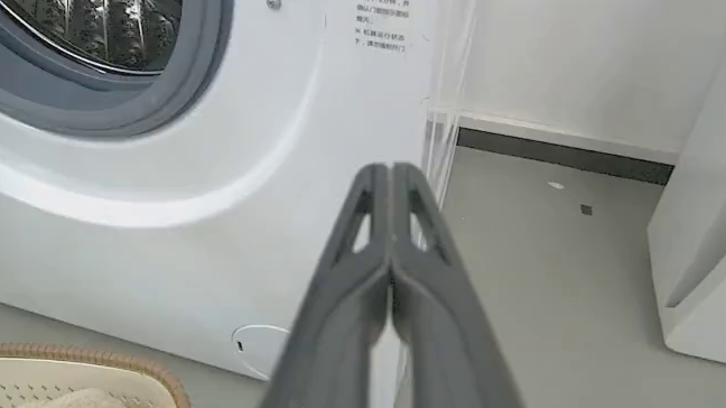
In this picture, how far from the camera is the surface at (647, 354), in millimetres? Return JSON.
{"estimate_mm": 680}
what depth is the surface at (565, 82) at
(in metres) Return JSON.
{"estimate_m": 0.821}
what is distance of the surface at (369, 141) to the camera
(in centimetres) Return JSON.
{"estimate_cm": 35.0}
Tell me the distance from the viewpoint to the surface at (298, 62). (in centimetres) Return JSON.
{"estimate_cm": 34.7}
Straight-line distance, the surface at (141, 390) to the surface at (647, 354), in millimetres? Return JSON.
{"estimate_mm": 569}
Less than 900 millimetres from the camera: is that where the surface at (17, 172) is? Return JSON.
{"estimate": true}
